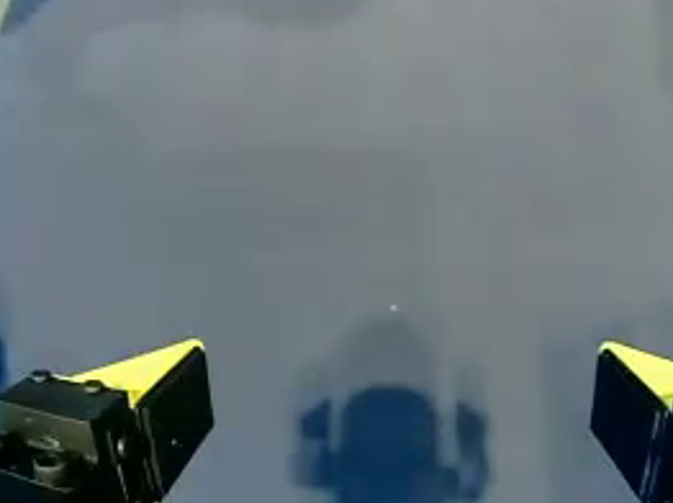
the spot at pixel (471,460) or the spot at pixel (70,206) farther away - The spot at pixel (70,206).
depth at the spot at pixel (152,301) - 399 mm.
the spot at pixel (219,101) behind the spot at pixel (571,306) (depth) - 56 mm.
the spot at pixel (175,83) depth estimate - 431 mm.
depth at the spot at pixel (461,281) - 379 mm.
